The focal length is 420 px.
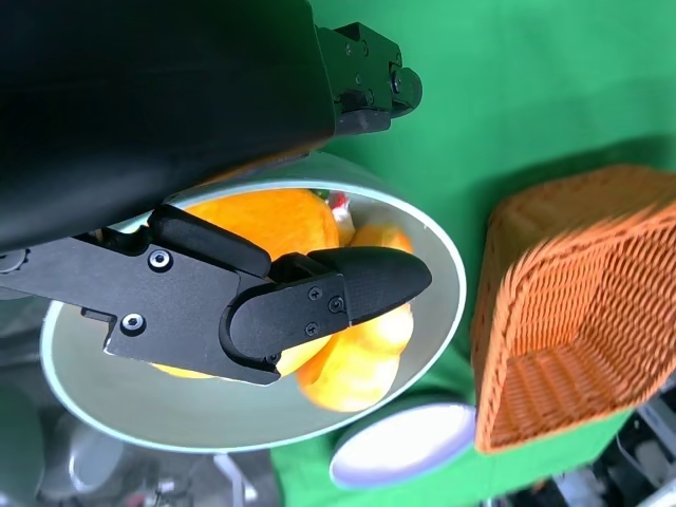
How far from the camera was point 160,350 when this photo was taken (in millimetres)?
100

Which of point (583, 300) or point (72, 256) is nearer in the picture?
point (72, 256)

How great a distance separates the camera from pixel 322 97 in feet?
0.324

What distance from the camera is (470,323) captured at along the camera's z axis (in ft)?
1.312

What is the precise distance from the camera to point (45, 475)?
40.7 cm

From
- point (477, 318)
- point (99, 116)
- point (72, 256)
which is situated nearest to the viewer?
point (99, 116)

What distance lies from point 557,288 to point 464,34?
251mm

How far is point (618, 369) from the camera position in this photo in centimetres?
41.6

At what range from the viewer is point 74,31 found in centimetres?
6.1

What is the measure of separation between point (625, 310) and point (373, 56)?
36.5cm

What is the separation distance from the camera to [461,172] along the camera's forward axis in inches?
10.96

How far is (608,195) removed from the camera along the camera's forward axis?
26.9 cm

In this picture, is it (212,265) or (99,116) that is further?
(212,265)

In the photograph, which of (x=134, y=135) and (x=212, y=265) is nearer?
(x=134, y=135)

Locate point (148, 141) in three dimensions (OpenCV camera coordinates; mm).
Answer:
(-32, -19, 67)

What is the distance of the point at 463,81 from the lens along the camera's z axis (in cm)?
23.5

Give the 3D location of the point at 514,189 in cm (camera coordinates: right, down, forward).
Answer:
(12.4, -4.7, 30.1)

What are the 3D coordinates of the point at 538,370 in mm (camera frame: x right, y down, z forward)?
(207, 125, 440)

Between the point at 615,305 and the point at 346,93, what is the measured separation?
1.226ft

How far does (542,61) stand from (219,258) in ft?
0.744

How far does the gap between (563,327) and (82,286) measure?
0.442m

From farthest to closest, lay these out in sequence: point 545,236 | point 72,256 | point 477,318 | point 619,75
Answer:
point 477,318 > point 619,75 > point 545,236 > point 72,256

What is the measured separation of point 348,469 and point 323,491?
0.423 ft
